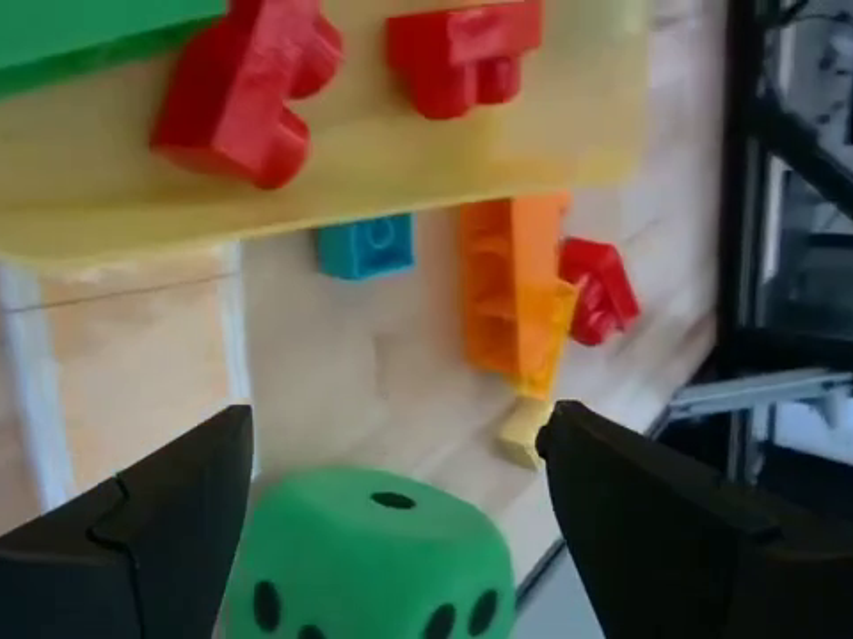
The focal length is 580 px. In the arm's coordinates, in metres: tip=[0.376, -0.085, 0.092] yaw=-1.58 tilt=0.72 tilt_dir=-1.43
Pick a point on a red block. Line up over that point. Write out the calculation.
Red block: pixel (455, 50)
Going straight down, the gripper lands at: (186, 334)
Gap right in the image ≈ 0.105 m
Gap up in the image ≈ 0.090 m
Image right, in the arm's axes = (cos(yaw), sin(yaw)) = (cos(-1.58), sin(-1.58)) = (-0.009, -1.000)
Image up, in the arm's axes = (-sin(yaw), cos(yaw)) = (1.000, -0.009)
Move = gap right · image right + gap up · image up = 0.105 · (-0.009, -1.000) + 0.090 · (1.000, -0.009) = (0.089, -0.106) m
Goal = tip + move = (0.376, -0.085) + (0.089, -0.106) = (0.465, -0.191) m
Length of the move = √(0.089² + (-0.106)²) = 0.138 m
Lined up before moving (within 0.02 m)? 0.138 ≥ 0.02, so no
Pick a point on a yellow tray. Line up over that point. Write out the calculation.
Yellow tray: pixel (52, 189)
Going straight down, the gripper lands at: (186, 334)
Gap right in the image ≈ -0.028 m
Gap up in the image ≈ 0.043 m
Image right, in the arm's axes = (cos(yaw), sin(yaw)) = (cos(-1.58), sin(-1.58)) = (-0.009, -1.000)
Image up, in the arm's axes = (-sin(yaw), cos(yaw)) = (1.000, -0.009)
Move = gap right · image right + gap up · image up = -0.028 · (-0.009, -1.000) + 0.043 · (1.000, -0.009) = (0.043, 0.028) m
Goal = tip + move = (0.376, -0.085) + (0.043, 0.028) = (0.419, -0.057) m
Length of the move = √(0.043² + 0.028²) = 0.051 m
Lined up before moving (within 0.02 m)? 0.051 ≥ 0.02, so no
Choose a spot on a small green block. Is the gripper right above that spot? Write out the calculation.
Small green block: pixel (9, 45)
Going straight down, the gripper lands at: (186, 334)
Gap right in the image ≈ -0.042 m
Gap up in the image ≈ 0.074 m
Image right, in the arm's axes = (cos(yaw), sin(yaw)) = (cos(-1.58), sin(-1.58)) = (-0.009, -1.000)
Image up, in the arm's axes = (-sin(yaw), cos(yaw)) = (1.000, -0.009)
Move = gap right · image right + gap up · image up = -0.042 · (-0.009, -1.000) + 0.074 · (1.000, -0.009) = (0.074, 0.041) m
Goal = tip + move = (0.376, -0.085) + (0.074, 0.041) = (0.450, -0.044) m
Length of the move = √(0.074² + 0.041²) = 0.085 m
Lined up (within 0.02 m)? 0.085 ≥ 0.02, so no
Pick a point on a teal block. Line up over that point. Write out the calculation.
Teal block: pixel (365, 249)
Going straight down, the gripper lands at: (186, 334)
Gap right in the image ≈ 0.074 m
Gap up in the image ≈ 0.020 m
Image right, in the arm's axes = (cos(yaw), sin(yaw)) = (cos(-1.58), sin(-1.58)) = (-0.009, -1.000)
Image up, in the arm's axes = (-sin(yaw), cos(yaw)) = (1.000, -0.009)
Move = gap right · image right + gap up · image up = 0.074 · (-0.009, -1.000) + 0.020 · (1.000, -0.009) = (0.019, -0.074) m
Goal = tip + move = (0.376, -0.085) + (0.019, -0.074) = (0.395, -0.159) m
Length of the move = √(0.019² + (-0.074)²) = 0.076 m
Lined up before moving (within 0.02 m)? 0.076 ≥ 0.02, so no
